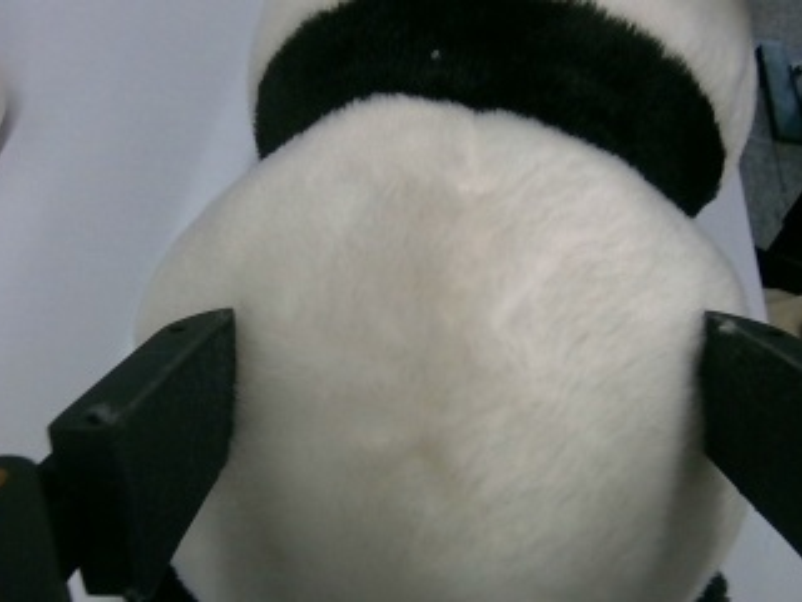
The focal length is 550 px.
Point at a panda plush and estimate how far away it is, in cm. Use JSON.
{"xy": [462, 349], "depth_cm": 8.4}
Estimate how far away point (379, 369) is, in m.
0.085
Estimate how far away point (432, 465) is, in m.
0.082
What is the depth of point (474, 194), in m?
0.088
